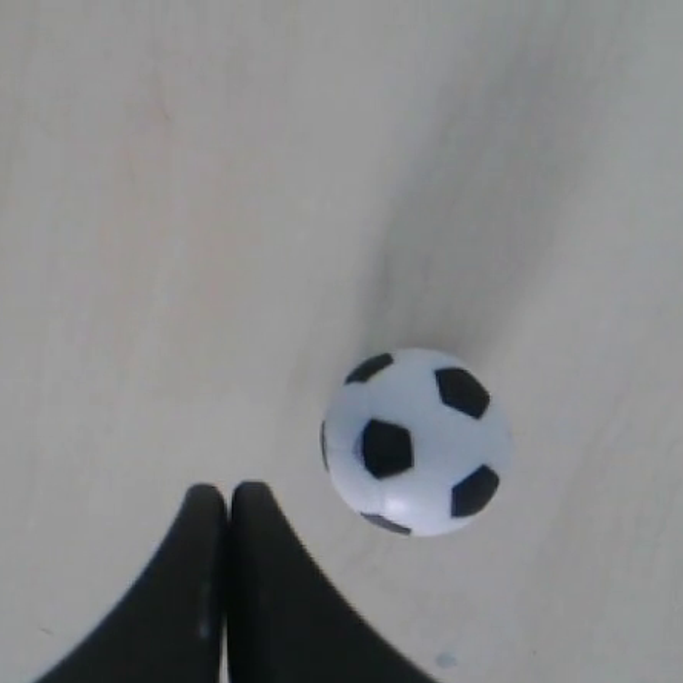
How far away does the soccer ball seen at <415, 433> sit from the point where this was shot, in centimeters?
12.7 cm.

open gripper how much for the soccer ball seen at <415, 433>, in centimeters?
3.2 cm wide.

